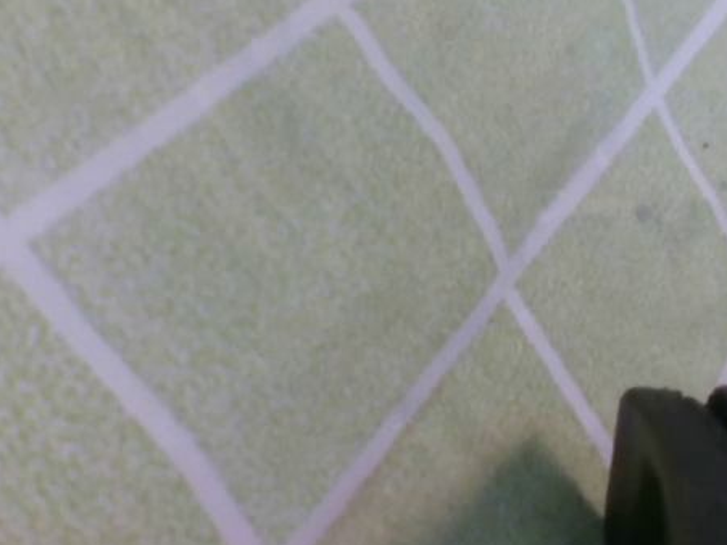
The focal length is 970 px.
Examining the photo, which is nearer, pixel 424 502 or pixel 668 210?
pixel 424 502

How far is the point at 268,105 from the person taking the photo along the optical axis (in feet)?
0.317

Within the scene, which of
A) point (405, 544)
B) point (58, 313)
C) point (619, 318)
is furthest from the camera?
point (619, 318)

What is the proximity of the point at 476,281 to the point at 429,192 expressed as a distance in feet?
0.039

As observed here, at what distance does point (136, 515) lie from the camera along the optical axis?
81 mm

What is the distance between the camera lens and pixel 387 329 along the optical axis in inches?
4.02

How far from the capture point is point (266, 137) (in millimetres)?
96

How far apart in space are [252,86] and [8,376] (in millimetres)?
37

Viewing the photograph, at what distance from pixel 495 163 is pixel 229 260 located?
0.041m

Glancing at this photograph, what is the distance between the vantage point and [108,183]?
0.277 ft

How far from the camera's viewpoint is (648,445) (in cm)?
10.1

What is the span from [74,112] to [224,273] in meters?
0.020

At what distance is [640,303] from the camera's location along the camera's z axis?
5.25 inches

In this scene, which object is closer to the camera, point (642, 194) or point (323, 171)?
point (323, 171)

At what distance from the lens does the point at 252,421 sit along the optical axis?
89 mm

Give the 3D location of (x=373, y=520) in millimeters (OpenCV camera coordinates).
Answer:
(1, 25, 98)

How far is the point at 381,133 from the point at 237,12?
0.020 m

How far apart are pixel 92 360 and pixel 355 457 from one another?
3.0 cm

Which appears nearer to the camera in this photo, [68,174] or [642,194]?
[68,174]

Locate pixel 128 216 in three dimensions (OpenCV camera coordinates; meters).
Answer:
(-0.021, -0.005, 0.085)

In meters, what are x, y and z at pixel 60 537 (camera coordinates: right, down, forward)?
(-0.024, 0.021, 0.077)

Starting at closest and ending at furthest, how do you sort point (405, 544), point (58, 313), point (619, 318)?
1. point (58, 313)
2. point (405, 544)
3. point (619, 318)

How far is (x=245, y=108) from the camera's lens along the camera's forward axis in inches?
3.73
